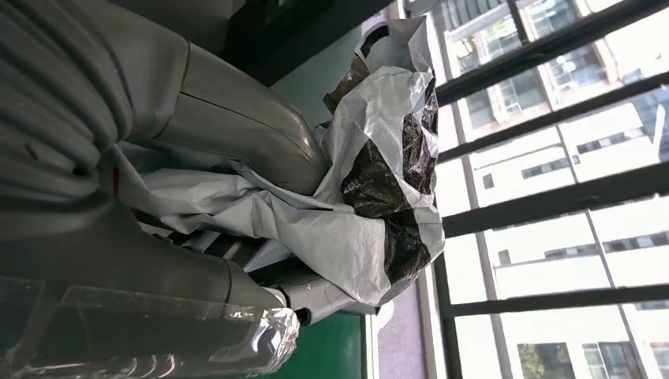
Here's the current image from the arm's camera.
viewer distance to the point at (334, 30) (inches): 15.0
